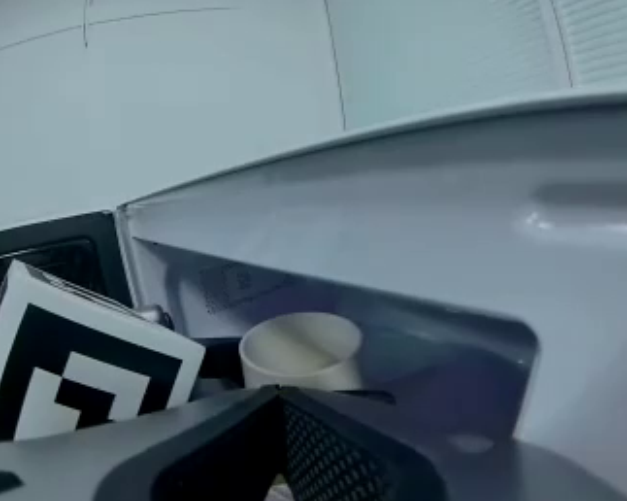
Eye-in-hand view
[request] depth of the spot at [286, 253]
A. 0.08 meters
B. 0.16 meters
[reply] A.
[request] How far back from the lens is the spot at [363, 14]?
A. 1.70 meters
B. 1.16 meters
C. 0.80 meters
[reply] B.
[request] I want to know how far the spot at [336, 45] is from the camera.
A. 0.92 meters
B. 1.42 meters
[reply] B.
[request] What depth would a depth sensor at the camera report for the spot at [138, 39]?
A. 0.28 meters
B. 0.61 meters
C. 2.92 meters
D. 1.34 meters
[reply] D.
